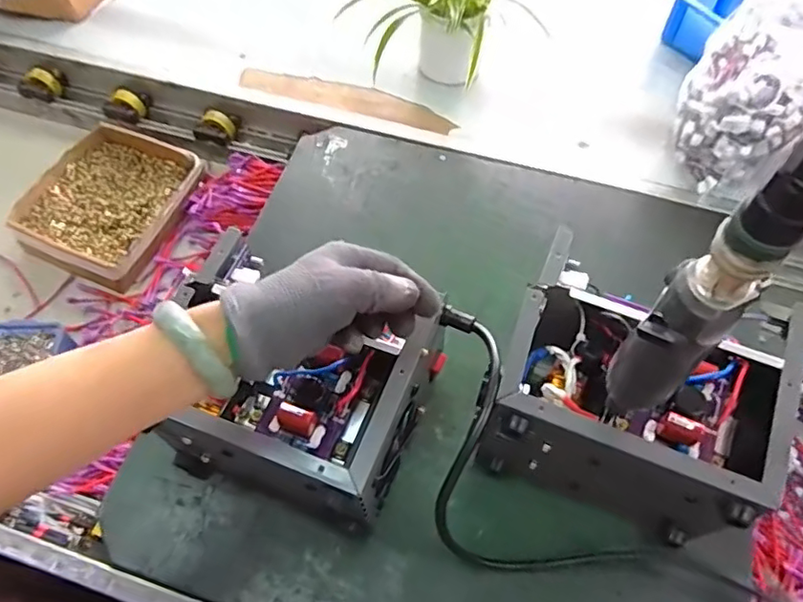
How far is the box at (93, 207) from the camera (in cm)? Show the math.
Edge pixels: (141, 133), (62, 270)
Real size ≈ 22.1 cm
Size in the image = √((141 - 62)² + (270 - 133)²) = 158 px
Focal length ≈ 580 px
Distance = focal length × real size / size in the image = 580 × 22.1 / 158 = 81.1 cm
